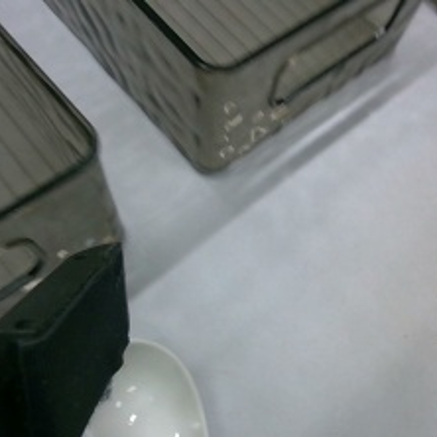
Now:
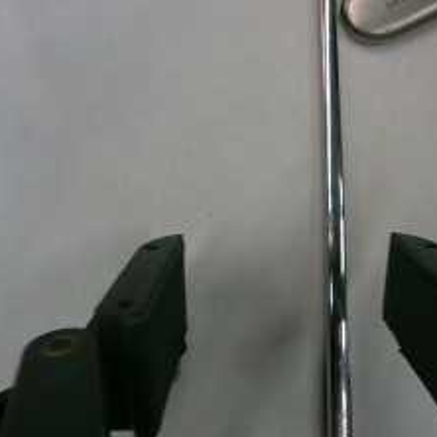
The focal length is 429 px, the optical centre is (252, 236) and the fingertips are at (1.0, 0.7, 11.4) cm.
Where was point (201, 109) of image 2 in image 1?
[405, 272]
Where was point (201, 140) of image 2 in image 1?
[403, 290]
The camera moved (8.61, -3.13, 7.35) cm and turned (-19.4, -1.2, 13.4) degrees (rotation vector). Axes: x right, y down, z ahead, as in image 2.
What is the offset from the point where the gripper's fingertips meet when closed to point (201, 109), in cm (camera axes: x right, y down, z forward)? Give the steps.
Same point in image 1: (405, 272)
Lens distortion: small
With the camera's turn undone = (405, 272) rotated by (19.4, 1.2, -13.4) degrees = (409, 85)
Disparity in x = 409 - 201 = 208 px
Pixels from centre = 409 - 252 = 157 px
Depth = (focal length * move right - pixels from centre * move ahead) / disparity = (429 * 8.61 - 157 * 7.35) / 208 = (3693.69 - 1153.95) / 208 = 2539.74 / 208 = 12.2 cm
Right of the camera = (x - centre x) * depth / focal length = (201 - 252) * 12.2 / 429 = -1.5 cm
Down from the camera = (y - centre y) * depth / focal length = (109 - 236) * 12.2 / 429 = -3.6 cm
Offset = (right, down, depth) - fingertips = (-1.5, -3.6, 12.2) - (1.0, 0.7, 11.4) = (-2.5, -4.3, 0.8) cm
Between the fingers? no
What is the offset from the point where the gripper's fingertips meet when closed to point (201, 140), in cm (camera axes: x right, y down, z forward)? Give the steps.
Same point in image 1: (403, 290)
Lens distortion: small
With the camera's turn undone = (403, 290) rotated by (19.4, 1.2, -13.4) degrees = (409, 105)
Disparity in x = 409 - 201 = 208 px
Pixels from centre = 409 - 252 = 157 px
Depth = (focal length * move right - pixels from centre * move ahead) / disparity = (429 * 8.61 - 157 * 7.35) / 208 = (3693.69 - 1153.95) / 208 = 2539.74 / 208 = 12.2 cm
Right of the camera = (x - centre x) * depth / focal length = (201 - 252) * 12.2 / 429 = -1.5 cm
Down from the camera = (y - centre y) * depth / focal length = (140 - 236) * 12.2 / 429 = -2.7 cm
Offset = (right, down, depth) - fingertips = (-1.5, -2.7, 12.2) - (1.0, 0.7, 11.4) = (-2.5, -3.4, 0.8) cm
Between the fingers? no
